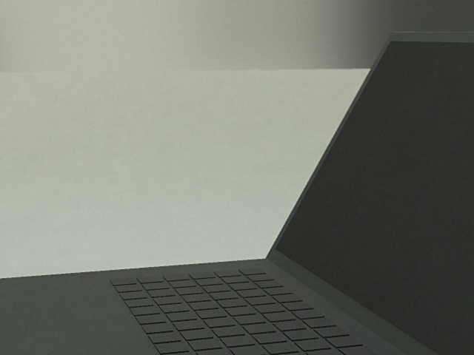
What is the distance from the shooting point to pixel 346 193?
68.9cm

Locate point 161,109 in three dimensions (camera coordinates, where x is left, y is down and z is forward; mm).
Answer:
(181, -163, 2355)

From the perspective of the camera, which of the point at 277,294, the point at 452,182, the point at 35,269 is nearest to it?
the point at 452,182

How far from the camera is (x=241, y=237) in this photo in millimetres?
893

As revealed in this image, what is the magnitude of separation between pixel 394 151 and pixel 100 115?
5.250 ft

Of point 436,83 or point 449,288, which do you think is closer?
point 449,288

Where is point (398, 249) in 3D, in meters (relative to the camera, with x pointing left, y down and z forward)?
(-0.097, 0.044, 0.590)

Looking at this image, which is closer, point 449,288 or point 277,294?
point 449,288

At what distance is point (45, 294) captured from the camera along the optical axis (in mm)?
656

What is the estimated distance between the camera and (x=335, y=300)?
2.061 ft

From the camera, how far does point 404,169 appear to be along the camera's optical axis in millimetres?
632

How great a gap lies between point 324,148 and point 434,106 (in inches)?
36.41

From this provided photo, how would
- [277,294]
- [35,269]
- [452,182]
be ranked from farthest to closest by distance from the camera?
1. [35,269]
2. [277,294]
3. [452,182]

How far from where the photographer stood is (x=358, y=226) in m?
0.65

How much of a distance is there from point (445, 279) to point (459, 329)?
0.130ft

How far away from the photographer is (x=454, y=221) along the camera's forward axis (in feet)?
1.81

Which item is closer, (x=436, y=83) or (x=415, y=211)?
(x=415, y=211)

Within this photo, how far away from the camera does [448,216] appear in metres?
0.56

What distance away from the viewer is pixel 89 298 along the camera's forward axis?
0.65m

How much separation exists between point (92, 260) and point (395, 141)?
283mm

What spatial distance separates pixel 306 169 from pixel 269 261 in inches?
23.09

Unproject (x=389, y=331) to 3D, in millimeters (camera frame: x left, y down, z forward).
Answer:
(-87, 88, 555)

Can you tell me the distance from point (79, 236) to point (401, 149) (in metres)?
0.36
